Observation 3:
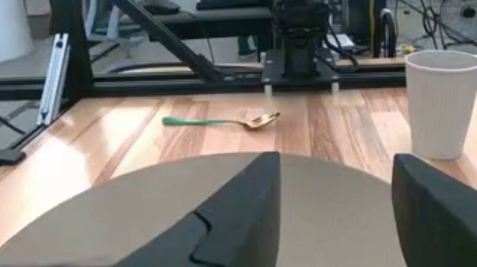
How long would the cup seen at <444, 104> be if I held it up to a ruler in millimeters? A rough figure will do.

122 millimeters, roughly.

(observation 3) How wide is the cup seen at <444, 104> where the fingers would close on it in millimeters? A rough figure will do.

About 67 millimeters across.

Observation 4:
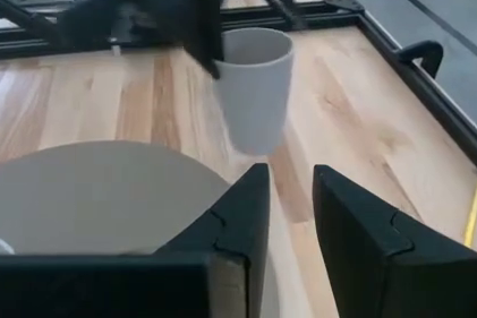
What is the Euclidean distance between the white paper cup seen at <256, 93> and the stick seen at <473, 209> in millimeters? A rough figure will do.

I'd say 241 millimeters.

